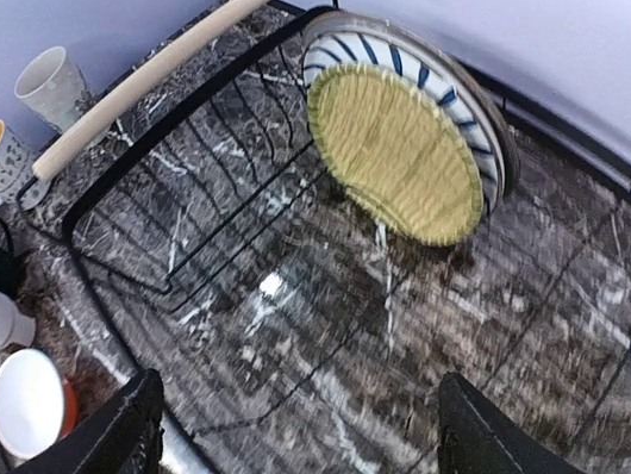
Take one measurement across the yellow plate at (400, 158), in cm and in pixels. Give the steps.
Actual size: about 16.9 cm
Edges: (319, 76), (472, 229)
Apparent size = sqrt((472 - 319)^2 + (229 - 76)^2) = 216 px
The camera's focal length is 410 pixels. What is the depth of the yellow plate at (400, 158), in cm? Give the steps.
Depth = focal length * actual size / apparent size = 410 * 16.9 / 216 = 32.1 cm
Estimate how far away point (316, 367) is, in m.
0.341
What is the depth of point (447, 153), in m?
0.276
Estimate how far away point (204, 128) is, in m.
0.516
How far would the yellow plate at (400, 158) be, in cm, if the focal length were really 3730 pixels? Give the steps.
Depth = focal length * actual size / apparent size = 3730 * 16.9 / 216 = 291.8 cm
